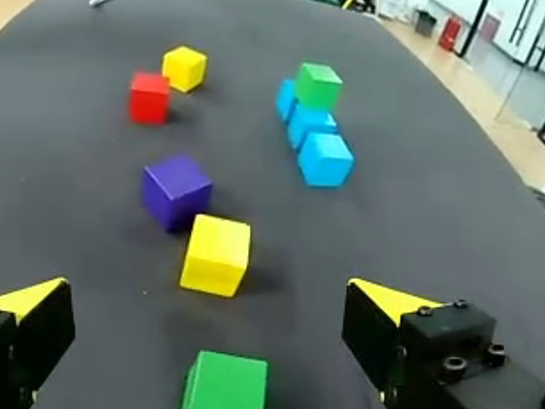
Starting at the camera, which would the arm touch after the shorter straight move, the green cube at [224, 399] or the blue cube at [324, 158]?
the green cube
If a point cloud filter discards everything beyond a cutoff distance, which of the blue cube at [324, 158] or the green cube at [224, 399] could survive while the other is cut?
the green cube
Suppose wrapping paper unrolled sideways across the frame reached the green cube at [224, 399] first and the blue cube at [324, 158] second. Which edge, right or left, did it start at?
left
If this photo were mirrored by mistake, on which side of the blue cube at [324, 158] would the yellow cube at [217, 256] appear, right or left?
right
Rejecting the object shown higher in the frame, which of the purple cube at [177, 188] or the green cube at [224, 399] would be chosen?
the green cube
